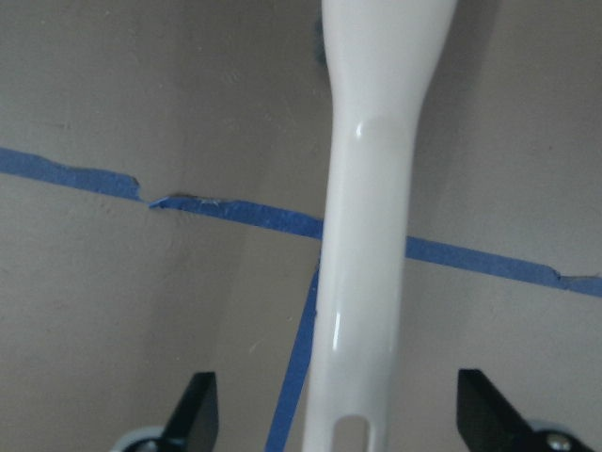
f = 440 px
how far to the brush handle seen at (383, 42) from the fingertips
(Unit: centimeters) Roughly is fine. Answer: Approximately 12 cm.
